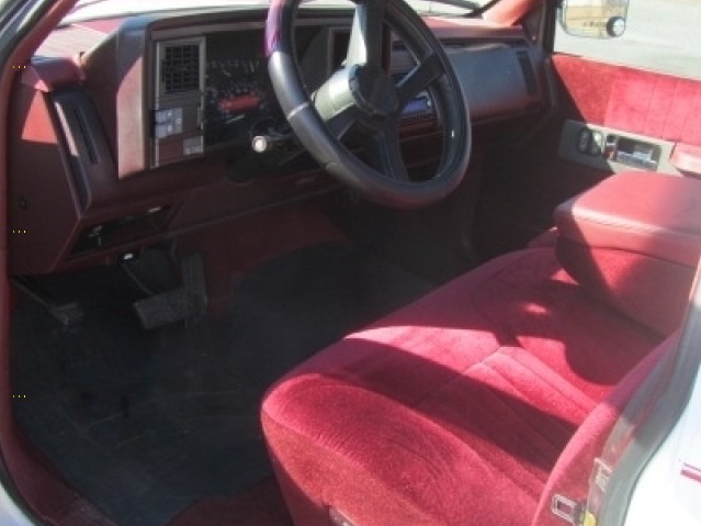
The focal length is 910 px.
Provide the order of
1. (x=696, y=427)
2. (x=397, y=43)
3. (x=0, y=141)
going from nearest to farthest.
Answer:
(x=696, y=427) < (x=0, y=141) < (x=397, y=43)

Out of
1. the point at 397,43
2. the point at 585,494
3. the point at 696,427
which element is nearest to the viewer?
the point at 696,427

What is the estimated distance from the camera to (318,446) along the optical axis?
5.21 ft

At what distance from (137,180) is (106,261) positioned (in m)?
0.52

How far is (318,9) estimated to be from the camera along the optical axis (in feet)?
7.46

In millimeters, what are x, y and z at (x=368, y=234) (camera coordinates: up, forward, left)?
(100, 3200, -62)

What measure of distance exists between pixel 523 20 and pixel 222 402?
1706mm

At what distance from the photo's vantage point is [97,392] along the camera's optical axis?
243 centimetres

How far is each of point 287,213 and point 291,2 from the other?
1319mm

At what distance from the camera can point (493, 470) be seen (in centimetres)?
156

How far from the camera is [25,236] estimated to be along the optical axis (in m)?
2.07

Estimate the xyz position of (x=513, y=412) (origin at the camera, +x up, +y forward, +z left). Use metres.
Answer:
(-0.29, 1.75, -0.31)

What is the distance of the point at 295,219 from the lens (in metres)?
3.12

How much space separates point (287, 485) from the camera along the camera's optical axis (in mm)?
1737

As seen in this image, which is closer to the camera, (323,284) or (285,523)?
(285,523)

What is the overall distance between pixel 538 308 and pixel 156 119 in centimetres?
97

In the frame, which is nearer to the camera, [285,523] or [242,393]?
[285,523]

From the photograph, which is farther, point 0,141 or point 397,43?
point 397,43

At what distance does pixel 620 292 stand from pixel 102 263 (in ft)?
4.47

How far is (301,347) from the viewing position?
110 inches

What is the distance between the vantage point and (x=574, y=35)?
3.15 m

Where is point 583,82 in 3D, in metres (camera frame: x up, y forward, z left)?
(0.61, 3.09, -0.79)

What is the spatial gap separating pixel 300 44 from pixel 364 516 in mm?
1216
